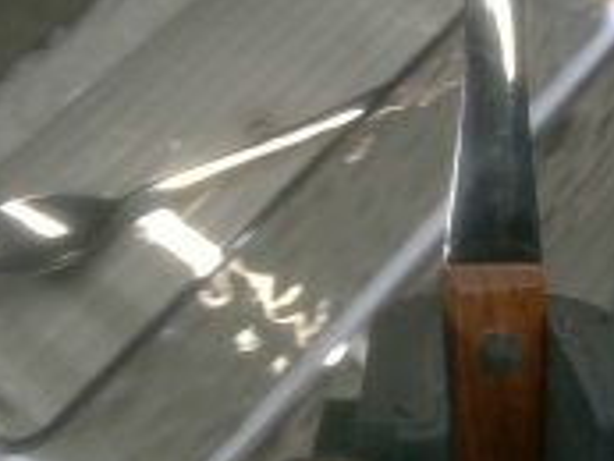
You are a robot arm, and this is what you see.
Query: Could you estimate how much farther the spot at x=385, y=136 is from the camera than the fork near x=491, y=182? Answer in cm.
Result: 13.0 centimeters
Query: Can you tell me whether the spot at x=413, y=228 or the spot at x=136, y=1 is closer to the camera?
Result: The spot at x=413, y=228
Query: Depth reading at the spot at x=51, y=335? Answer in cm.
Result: 27.3 centimeters
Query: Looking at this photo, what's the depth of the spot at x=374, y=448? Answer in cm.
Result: 6.9 centimeters
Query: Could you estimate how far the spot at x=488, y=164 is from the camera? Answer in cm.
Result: 8.6 centimeters
